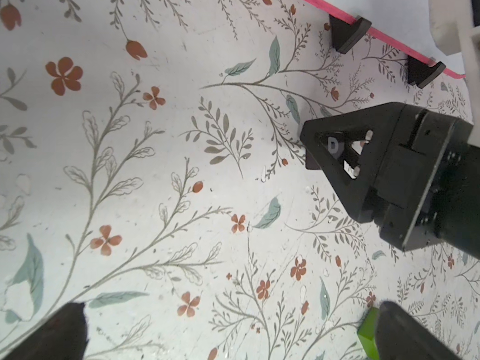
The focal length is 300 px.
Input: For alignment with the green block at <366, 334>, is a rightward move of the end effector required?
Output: yes
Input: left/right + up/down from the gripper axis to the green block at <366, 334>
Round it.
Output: 4 in right; 7 in down.
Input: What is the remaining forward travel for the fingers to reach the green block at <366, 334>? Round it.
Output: 4 in forward.
